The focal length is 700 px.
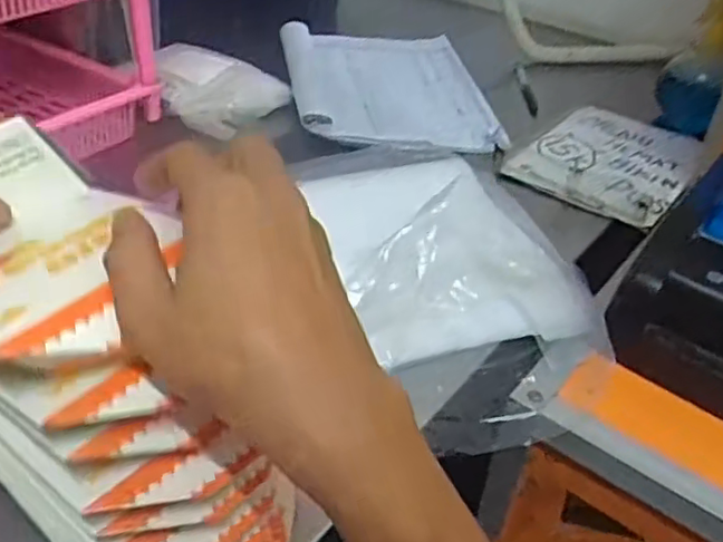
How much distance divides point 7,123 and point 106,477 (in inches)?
7.56

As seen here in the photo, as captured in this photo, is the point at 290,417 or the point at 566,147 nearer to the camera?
the point at 290,417

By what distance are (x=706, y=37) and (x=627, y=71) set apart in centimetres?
14.8

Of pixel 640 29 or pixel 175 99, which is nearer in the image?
pixel 175 99

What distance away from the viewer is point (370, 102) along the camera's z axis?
744 mm

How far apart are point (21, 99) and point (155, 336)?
1.959 ft

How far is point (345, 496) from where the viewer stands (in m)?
0.225

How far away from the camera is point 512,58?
33.87 inches

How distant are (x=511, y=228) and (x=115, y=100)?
1.275ft

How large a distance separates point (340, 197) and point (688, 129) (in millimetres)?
356

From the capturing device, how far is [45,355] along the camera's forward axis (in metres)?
0.255

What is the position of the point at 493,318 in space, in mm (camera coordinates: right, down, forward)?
(90, 32, 481)

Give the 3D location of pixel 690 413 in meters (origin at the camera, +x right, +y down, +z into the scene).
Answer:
(0.220, 0.095, 0.472)

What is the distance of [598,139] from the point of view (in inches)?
27.98

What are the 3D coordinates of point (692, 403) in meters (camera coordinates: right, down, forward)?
(0.217, 0.087, 0.463)

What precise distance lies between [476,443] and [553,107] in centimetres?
64.3

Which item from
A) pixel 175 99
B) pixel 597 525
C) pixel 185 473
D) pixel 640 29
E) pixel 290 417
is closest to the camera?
pixel 290 417

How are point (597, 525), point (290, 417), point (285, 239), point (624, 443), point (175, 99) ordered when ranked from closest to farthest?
point (290, 417) → point (285, 239) → point (624, 443) → point (597, 525) → point (175, 99)

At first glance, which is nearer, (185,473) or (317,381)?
(317,381)

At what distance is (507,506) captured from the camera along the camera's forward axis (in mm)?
496

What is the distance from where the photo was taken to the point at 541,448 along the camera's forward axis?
18.19 inches

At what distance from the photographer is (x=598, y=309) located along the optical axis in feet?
1.545

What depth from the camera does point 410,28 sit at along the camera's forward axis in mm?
1057
